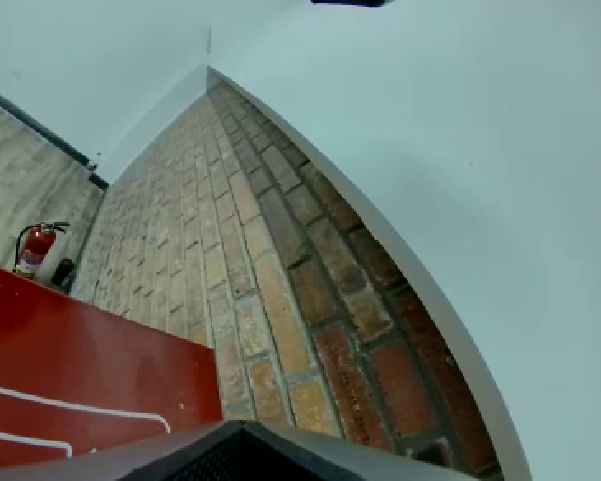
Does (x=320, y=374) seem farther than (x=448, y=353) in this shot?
Yes

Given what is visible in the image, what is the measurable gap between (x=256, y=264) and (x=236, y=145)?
0.558m

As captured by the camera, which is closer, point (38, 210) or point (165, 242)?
point (165, 242)

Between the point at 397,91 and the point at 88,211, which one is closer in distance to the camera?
the point at 397,91

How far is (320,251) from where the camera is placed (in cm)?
42.6

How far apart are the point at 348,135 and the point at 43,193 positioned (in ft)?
7.183

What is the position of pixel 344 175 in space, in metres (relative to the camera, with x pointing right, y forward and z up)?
(0.050, 0.285, 0.072)

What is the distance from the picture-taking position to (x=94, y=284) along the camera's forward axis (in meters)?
0.872

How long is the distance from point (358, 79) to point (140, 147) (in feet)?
7.166

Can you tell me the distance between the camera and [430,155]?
25.0cm

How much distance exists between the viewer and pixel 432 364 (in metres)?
0.258

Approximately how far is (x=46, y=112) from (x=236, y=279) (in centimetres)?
261.2

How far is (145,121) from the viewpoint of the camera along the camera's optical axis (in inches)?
72.31

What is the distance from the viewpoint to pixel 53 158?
5.136 feet

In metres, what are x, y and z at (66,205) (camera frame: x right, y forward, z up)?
(-1.775, 1.452, 0.391)

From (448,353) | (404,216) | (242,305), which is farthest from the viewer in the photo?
(242,305)

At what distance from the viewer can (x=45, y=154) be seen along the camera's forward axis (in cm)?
150.7

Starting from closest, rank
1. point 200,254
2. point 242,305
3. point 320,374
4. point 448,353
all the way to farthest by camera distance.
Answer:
point 448,353, point 320,374, point 242,305, point 200,254

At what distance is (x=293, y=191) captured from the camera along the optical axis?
0.553 metres

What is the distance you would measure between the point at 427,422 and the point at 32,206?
2249mm

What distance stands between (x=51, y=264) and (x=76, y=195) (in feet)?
2.646

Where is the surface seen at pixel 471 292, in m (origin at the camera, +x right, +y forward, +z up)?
(0.121, 0.161, -0.030)

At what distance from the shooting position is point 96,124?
67.86 inches
